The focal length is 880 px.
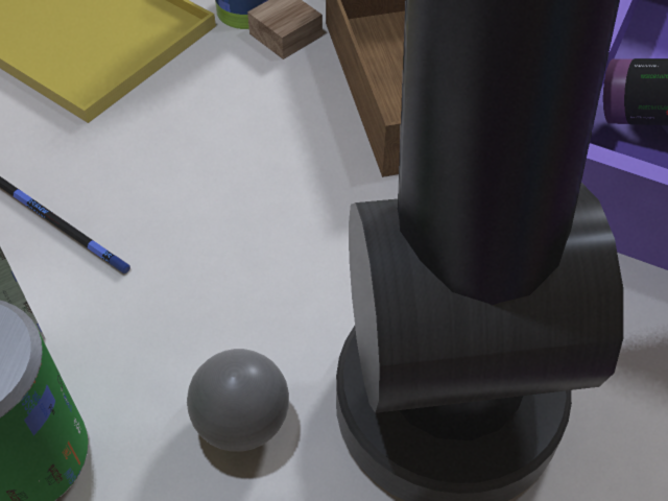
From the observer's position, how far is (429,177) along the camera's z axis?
0.350 meters

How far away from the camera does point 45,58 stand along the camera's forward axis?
70.3cm

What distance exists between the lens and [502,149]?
0.326 m

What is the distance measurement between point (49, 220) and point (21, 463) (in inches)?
8.22

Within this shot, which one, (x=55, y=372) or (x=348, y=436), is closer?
(x=55, y=372)

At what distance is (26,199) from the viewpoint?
61.1cm

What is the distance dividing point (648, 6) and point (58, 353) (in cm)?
55.3

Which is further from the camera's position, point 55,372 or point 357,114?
point 357,114

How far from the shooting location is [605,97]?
622mm

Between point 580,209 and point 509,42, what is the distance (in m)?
0.127

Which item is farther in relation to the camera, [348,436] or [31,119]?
[31,119]

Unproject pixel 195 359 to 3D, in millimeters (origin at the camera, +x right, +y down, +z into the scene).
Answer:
(-85, 67, 544)

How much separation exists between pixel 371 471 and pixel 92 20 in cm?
45.2

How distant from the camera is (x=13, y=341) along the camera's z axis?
42.3cm

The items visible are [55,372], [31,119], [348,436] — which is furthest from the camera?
[31,119]

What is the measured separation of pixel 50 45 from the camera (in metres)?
0.712

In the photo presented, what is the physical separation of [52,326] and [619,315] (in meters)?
0.347

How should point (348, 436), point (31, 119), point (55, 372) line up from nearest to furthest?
point (55, 372)
point (348, 436)
point (31, 119)

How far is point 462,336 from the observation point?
382mm

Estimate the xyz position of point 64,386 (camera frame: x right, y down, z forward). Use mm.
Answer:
(-141, 71, 465)

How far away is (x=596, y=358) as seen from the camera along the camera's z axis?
1.301ft

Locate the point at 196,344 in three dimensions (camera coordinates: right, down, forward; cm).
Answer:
(-8.5, 5.9, 55.0)

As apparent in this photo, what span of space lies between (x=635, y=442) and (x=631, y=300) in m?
0.101
